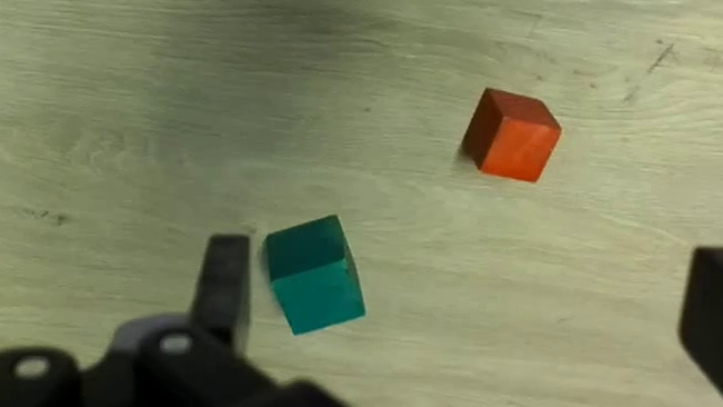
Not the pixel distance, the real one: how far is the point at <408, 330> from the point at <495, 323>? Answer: 2.7 in.
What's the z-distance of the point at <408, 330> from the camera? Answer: 24.8 in.
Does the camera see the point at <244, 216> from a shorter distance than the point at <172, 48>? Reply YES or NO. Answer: NO.
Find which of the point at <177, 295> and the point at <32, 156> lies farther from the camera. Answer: The point at <177, 295>.
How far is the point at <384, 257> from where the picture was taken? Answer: 23.0 in.
